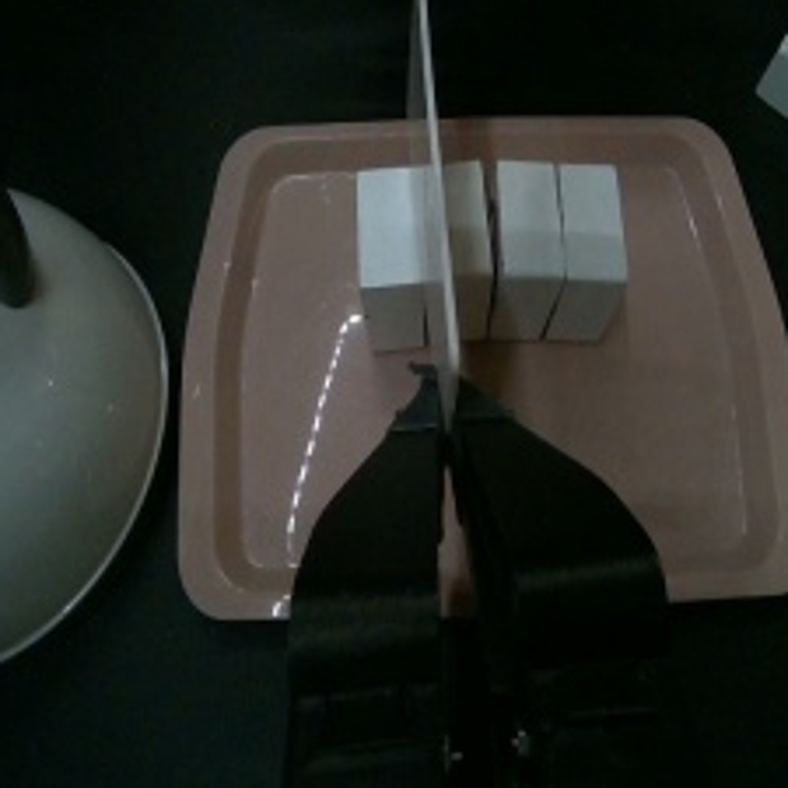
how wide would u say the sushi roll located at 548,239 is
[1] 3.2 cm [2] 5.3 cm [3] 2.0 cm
3
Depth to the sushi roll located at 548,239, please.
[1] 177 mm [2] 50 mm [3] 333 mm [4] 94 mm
1
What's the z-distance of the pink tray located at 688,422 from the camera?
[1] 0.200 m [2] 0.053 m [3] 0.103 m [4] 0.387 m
1
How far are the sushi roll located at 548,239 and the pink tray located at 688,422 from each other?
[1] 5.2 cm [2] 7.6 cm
2
